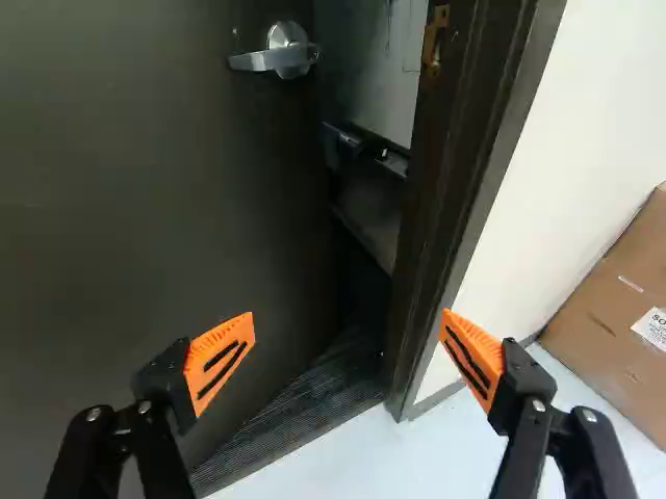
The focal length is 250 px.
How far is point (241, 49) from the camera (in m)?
0.384
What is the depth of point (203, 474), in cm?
71.5
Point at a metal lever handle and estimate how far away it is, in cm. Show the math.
Position in the image: (299, 54)
Edge pixels: (230, 66), (320, 51)
Apparent size = √((320 - 230)² + (66 - 51)²) = 91 px
Physical size ≈ 14.5 cm
Distance = focal length × physical size / apparent size = 250 × 14.5 / 91 = 39.8 cm
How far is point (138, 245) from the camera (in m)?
0.393
